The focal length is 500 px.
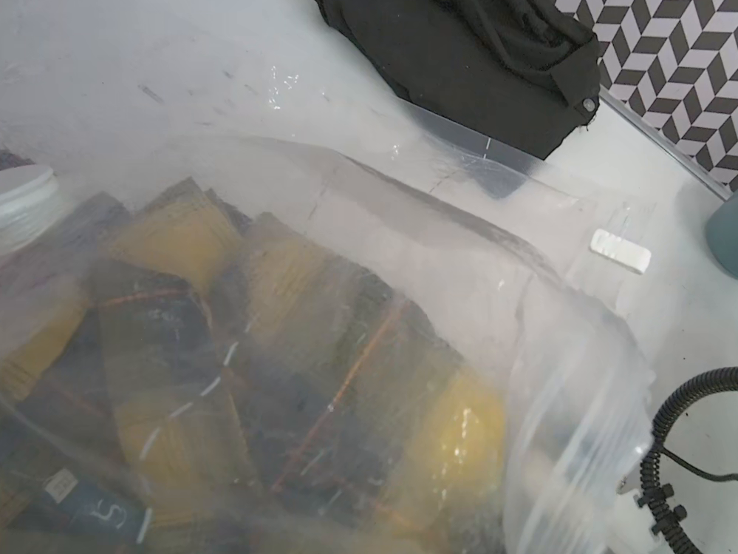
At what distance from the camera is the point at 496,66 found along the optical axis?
1.495 feet

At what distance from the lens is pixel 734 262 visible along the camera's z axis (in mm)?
400

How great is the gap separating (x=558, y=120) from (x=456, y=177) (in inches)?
4.86

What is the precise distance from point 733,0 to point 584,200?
23.4 cm

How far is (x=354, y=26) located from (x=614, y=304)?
323 mm

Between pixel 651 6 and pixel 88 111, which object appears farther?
pixel 651 6

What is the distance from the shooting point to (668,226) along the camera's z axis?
0.423 m

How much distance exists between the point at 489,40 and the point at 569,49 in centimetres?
8.0

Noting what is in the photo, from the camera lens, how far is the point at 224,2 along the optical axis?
470 millimetres

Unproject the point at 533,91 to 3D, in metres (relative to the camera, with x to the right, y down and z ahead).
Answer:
(0.160, -0.165, 0.452)

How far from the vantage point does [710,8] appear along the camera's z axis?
43.1 centimetres

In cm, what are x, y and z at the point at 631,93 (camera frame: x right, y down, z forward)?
(30.6, -19.9, 52.7)

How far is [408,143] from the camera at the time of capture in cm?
42.8

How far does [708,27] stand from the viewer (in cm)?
44.0

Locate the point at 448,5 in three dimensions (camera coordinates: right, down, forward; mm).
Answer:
(82, -247, 480)

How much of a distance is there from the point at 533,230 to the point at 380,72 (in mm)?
190

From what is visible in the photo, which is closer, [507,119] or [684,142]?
[507,119]

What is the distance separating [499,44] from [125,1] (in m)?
0.310

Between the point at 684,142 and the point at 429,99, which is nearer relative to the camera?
the point at 429,99

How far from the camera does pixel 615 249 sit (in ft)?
1.325

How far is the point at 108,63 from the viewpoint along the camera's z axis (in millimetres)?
421
